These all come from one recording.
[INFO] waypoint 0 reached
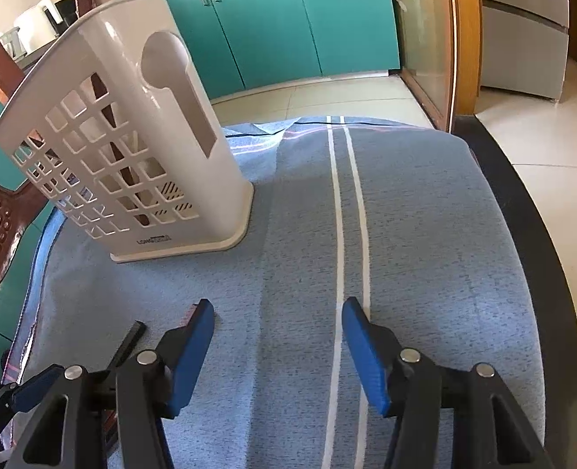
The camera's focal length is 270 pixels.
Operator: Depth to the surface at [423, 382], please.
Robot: approximately 6.1 cm
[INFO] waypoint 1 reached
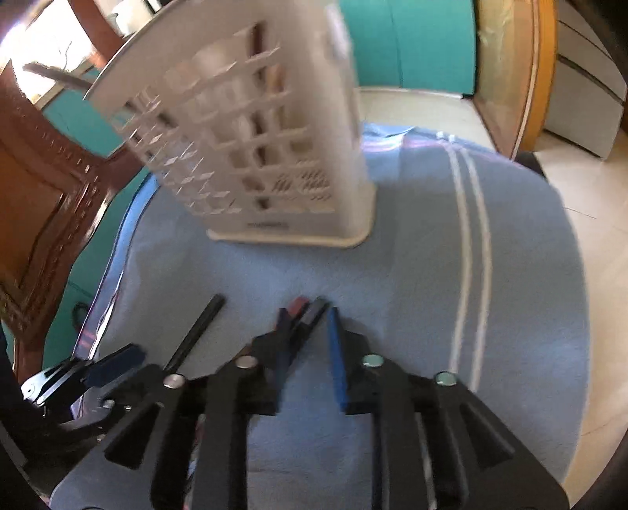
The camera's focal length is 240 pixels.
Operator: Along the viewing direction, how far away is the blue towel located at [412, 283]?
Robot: approximately 11.6 cm
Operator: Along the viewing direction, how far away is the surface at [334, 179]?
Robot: approximately 9.7 cm
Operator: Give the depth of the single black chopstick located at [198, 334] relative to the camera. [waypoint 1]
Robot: approximately 13.3 cm
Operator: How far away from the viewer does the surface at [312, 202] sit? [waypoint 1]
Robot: approximately 11.4 cm
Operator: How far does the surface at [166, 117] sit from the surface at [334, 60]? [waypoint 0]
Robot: approximately 134.0 cm
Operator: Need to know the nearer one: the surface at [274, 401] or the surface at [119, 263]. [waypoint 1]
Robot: the surface at [274, 401]
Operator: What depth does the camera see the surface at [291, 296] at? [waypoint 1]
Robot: approximately 13.3 cm
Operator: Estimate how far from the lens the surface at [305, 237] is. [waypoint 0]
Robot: approximately 15.0 cm
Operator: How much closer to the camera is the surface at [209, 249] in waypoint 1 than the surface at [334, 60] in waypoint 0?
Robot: 96.0 cm
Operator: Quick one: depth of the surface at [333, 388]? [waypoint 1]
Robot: approximately 10.0 cm
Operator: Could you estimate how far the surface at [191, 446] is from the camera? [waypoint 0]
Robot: approximately 9.1 cm
